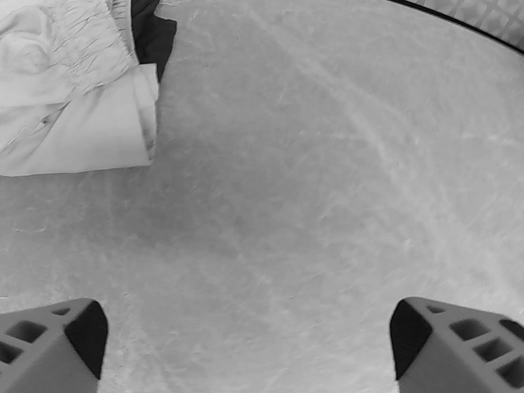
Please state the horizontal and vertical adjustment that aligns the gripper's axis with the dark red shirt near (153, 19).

7.6 cm to the left, 5.7 cm up

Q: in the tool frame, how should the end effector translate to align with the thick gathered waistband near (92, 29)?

10.7 cm to the left, 6.2 cm up

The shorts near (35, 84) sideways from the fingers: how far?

14.6 cm to the left

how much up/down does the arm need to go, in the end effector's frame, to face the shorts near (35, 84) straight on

2.9 cm up

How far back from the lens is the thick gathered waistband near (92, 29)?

Approximately 24.1 cm

